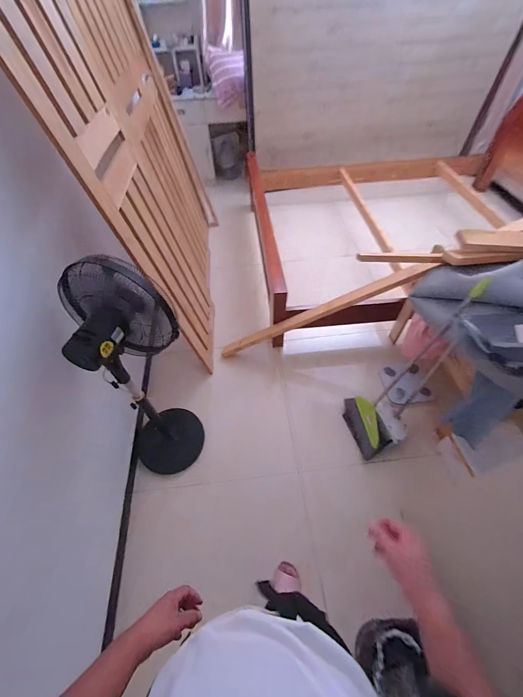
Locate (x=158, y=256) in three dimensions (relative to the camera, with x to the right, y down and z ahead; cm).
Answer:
(-43.2, -38.4, 122.4)

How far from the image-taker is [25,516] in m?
0.88

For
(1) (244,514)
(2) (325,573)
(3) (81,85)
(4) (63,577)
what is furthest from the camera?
(1) (244,514)

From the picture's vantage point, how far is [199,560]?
1237 mm

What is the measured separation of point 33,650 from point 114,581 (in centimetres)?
26.2

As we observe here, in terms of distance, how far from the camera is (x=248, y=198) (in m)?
2.42

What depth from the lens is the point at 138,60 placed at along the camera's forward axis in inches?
55.99

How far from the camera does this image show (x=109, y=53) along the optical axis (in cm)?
113.2

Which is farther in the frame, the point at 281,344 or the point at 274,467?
the point at 281,344

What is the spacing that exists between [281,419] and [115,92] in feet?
4.98

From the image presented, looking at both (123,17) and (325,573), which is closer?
(325,573)

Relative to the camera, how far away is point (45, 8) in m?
0.78

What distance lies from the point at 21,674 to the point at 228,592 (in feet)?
2.18

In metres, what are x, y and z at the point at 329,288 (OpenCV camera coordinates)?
(0.585, -0.511, 2.507)

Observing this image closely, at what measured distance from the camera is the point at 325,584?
45.90 inches

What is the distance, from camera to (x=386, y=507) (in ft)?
4.12

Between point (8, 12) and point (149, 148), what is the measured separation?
69.0cm

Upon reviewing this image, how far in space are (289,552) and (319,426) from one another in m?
0.56

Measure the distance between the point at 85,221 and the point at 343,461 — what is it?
1.52 meters

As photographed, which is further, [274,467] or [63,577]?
[274,467]

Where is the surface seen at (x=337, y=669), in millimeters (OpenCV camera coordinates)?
(92, 389, 355)

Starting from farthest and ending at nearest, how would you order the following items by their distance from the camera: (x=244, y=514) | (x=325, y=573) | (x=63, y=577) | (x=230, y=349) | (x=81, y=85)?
(x=230, y=349)
(x=244, y=514)
(x=325, y=573)
(x=63, y=577)
(x=81, y=85)

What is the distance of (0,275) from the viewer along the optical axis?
0.78m
